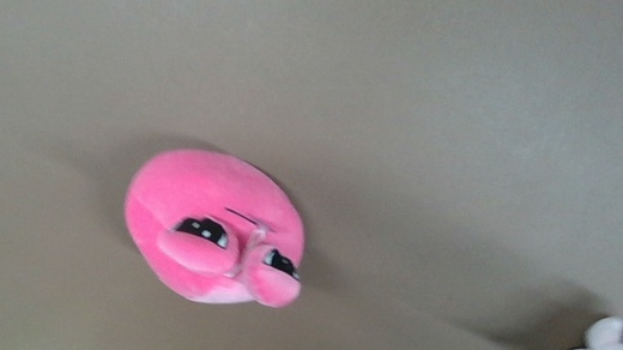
camera-to-pink toy at x=215, y=228 distance (inches)	15
the pink toy at x=215, y=228 width (inches)	7
